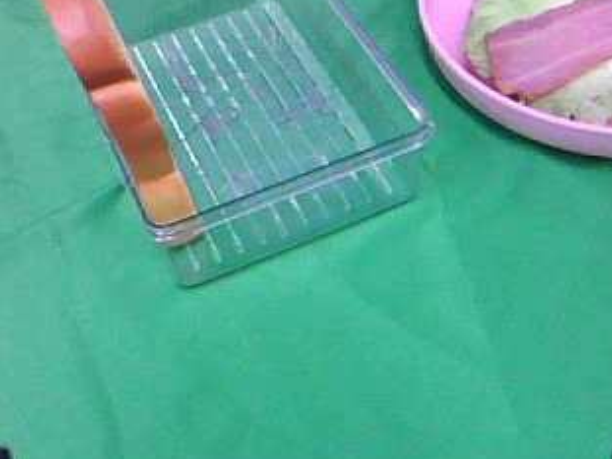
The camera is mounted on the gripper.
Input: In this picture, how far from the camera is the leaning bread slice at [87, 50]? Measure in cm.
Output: ~36.6 cm
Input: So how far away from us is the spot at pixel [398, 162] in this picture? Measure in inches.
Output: ~17.3 in
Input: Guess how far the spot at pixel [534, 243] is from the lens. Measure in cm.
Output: ~44.0 cm
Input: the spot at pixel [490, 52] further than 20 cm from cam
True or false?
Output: true
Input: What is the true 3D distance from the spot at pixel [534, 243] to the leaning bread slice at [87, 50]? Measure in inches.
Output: ~8.4 in
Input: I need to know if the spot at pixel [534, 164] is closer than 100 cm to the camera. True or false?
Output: true
